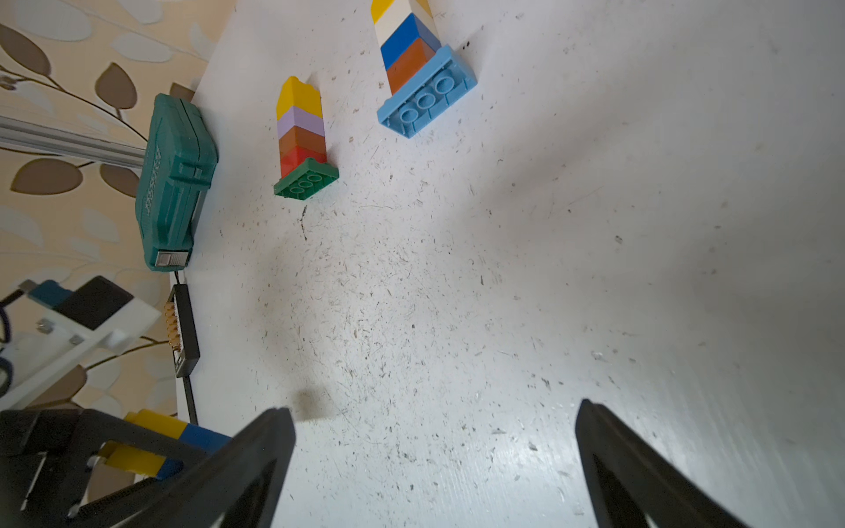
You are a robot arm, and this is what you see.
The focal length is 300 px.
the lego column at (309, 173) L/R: left
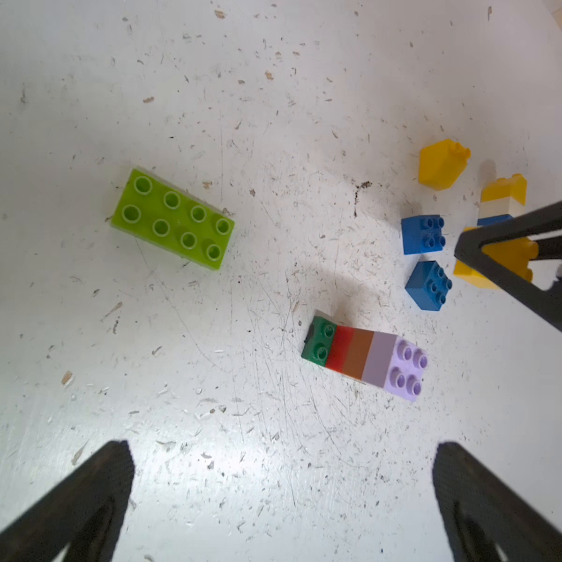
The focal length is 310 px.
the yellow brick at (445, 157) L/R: right
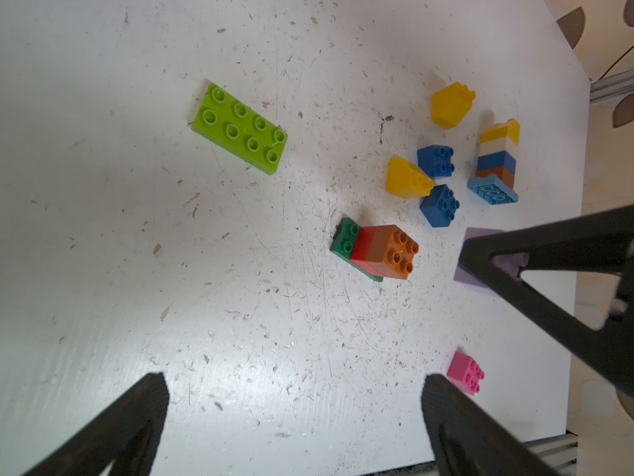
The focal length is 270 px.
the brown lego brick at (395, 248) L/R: right
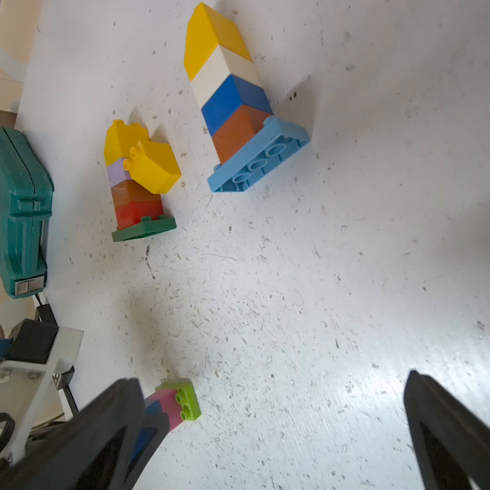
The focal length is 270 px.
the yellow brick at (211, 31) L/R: left
